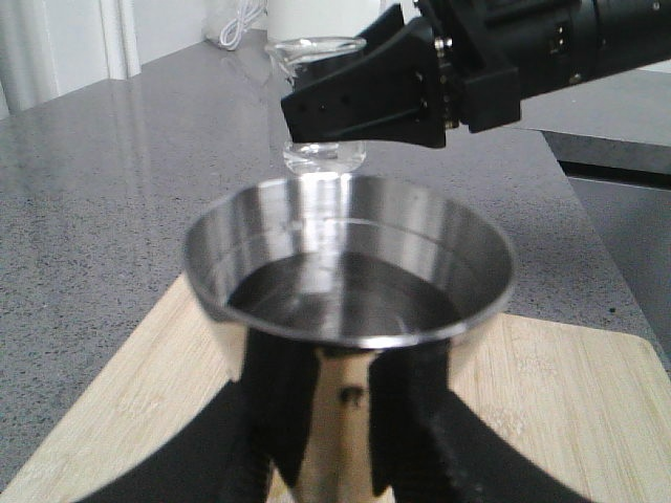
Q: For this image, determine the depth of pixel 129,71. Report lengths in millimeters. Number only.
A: 803
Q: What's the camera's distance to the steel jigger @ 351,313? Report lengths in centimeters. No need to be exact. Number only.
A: 10
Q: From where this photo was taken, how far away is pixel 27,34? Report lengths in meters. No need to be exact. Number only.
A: 0.63
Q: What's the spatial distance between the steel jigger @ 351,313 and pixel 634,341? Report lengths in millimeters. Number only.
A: 266
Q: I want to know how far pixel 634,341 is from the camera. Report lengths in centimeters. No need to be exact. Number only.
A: 30
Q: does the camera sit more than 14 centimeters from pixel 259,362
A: No
